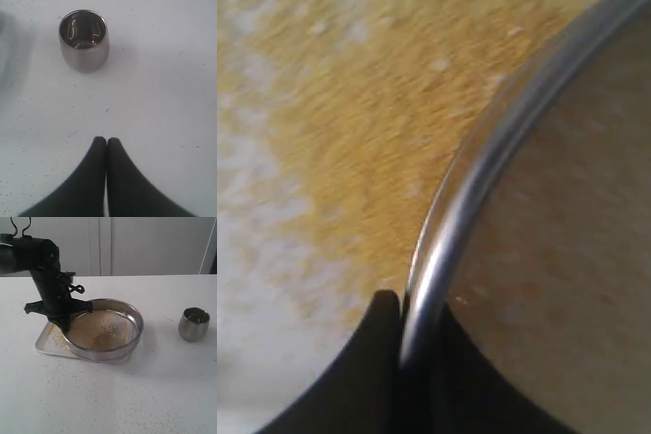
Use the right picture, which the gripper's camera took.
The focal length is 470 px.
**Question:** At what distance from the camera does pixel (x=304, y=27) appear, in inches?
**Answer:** 5.7 inches

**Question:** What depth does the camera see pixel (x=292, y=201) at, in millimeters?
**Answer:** 157 millimeters

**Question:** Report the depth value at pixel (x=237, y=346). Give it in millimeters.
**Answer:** 167 millimeters

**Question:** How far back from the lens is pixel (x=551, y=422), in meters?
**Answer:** 0.067 meters

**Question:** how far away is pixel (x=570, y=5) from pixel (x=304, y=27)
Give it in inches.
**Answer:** 3.3 inches

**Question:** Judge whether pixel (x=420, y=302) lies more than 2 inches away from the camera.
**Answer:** Yep

